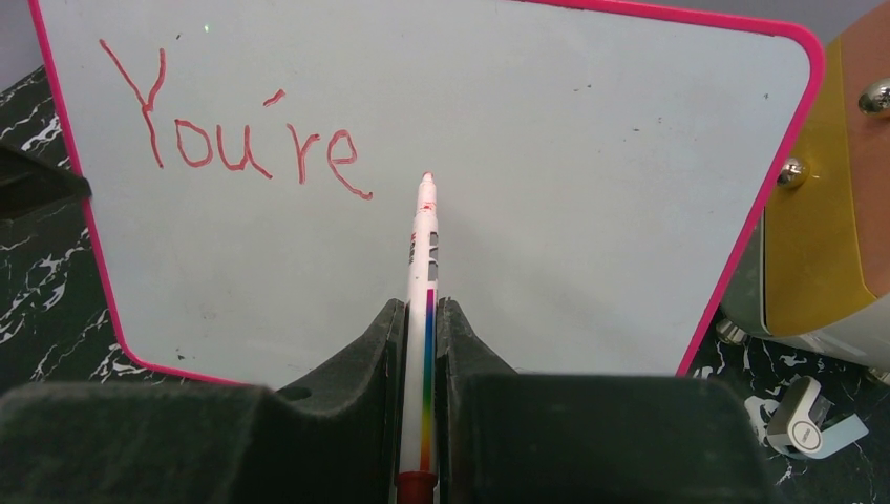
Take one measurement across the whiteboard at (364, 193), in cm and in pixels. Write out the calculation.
True size ≈ 40.2 cm
Opposite edges: (93, 193), (766, 193)
Size in pixels = 766 - 93 = 673 px
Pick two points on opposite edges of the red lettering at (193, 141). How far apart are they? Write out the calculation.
True size ≈ 2.5 cm
Opposite edges: (191, 123), (197, 166)
Size in pixels = √((197 - 191)² + (166 - 123)²) = 43 px
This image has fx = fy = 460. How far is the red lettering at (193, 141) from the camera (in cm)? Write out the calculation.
Distance from the camera = focal length · true size / size in pixels = 460 · 2.5 / 43 = 26.7 cm
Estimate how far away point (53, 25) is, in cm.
24.0
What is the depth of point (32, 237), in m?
0.451
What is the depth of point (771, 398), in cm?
38.7
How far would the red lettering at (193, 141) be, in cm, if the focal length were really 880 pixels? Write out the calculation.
Distance from the camera = focal length · true size / size in pixels = 880 · 2.5 / 43 = 51.2 cm
